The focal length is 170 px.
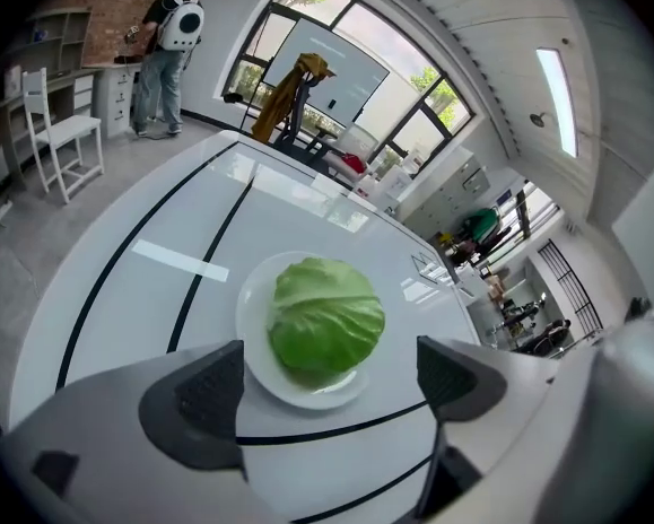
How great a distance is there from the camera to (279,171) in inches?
12.06

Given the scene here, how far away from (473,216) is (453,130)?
193.1 centimetres

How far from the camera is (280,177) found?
0.295 metres

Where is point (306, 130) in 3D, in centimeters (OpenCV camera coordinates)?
(-31.4, -199.9, 219.4)

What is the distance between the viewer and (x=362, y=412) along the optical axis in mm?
136

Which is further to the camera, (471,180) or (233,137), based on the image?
(471,180)

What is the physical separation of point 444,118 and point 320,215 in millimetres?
3466

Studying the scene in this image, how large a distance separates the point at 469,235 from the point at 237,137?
438.2 cm

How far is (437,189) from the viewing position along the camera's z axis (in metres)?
2.316

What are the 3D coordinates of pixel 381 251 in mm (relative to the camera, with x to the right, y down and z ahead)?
(116, -23, 354)

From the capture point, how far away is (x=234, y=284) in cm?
14.8

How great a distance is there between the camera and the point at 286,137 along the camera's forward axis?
1138 mm

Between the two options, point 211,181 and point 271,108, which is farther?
point 271,108

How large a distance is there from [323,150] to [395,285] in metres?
1.162

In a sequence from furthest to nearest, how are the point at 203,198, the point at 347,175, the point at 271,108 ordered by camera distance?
the point at 347,175, the point at 271,108, the point at 203,198

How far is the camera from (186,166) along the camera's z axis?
0.181 meters

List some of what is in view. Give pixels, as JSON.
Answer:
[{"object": "cabbage", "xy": [328, 313]}]

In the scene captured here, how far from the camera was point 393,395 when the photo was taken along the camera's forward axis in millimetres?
165
